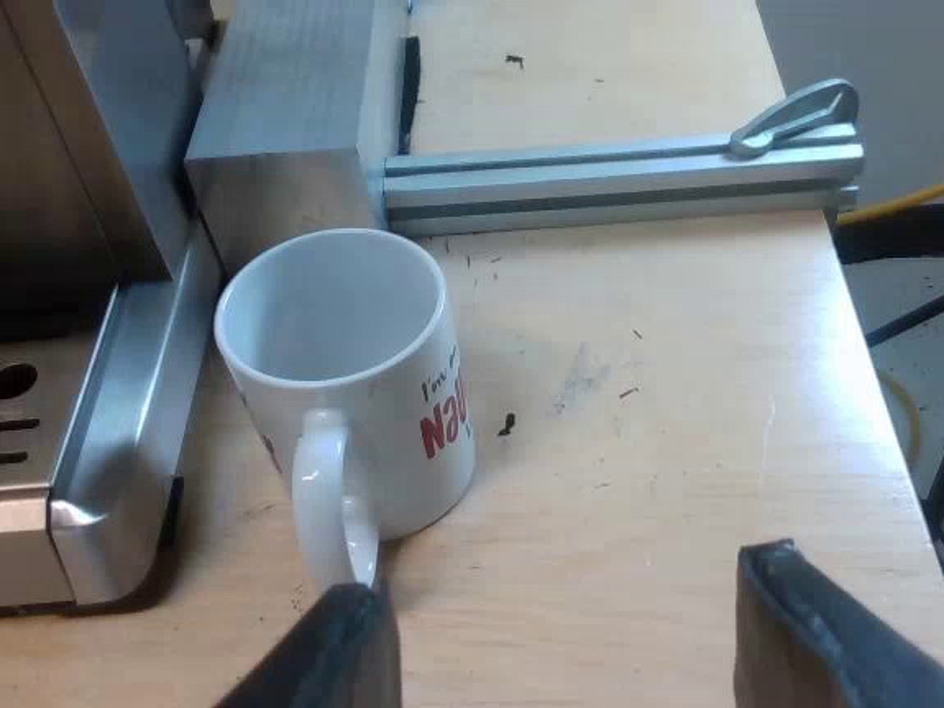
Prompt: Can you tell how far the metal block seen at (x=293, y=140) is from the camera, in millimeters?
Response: It's about 445 mm away.

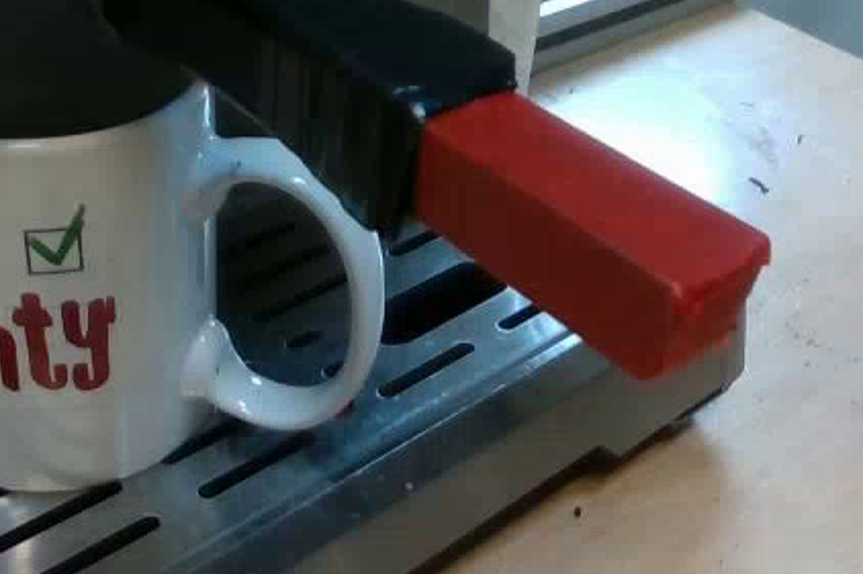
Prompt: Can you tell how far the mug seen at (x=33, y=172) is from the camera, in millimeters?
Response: It's about 237 mm away.

